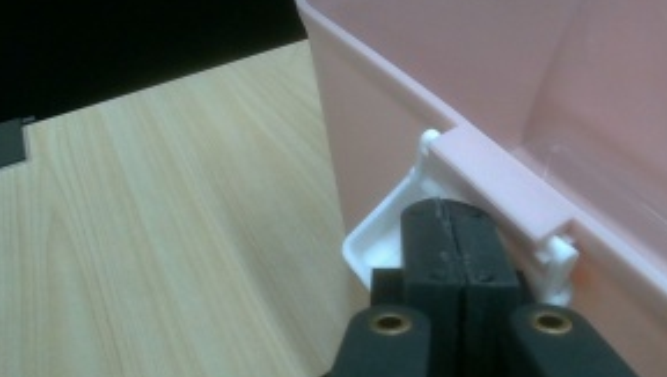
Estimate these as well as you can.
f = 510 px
(1) What's the camera depth reading for the spot at pixel (580,49), in mm? Leave out the unit.
Solution: 241
(2) Please estimate how far the spot at pixel (580,49) lies from the spot at pixel (253,65). Use mm. Leave out the unit.
Solution: 222
(3) The spot at pixel (515,146) and the spot at pixel (239,40): distance, in mm? Leave out the unit.
Solution: 342
(4) The spot at pixel (353,237) and the spot at pixel (621,26): distance, in mm? Leave out the unit.
Solution: 202
(5) How far does the spot at pixel (515,146) lie from the point of view of this shot, in mm? Leave out the unit.
Solution: 274
